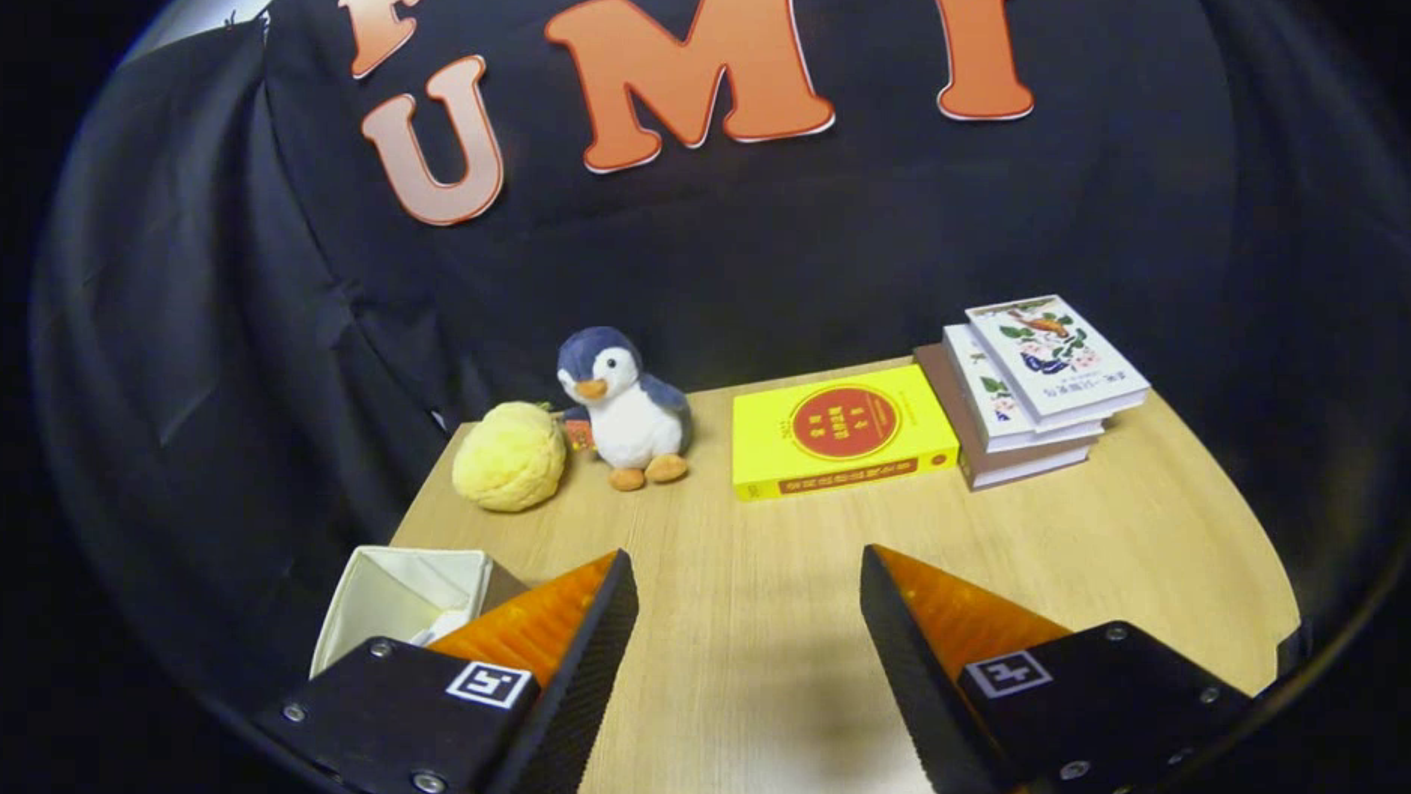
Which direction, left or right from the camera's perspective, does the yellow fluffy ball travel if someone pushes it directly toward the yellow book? Right
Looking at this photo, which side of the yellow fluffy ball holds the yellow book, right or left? Right
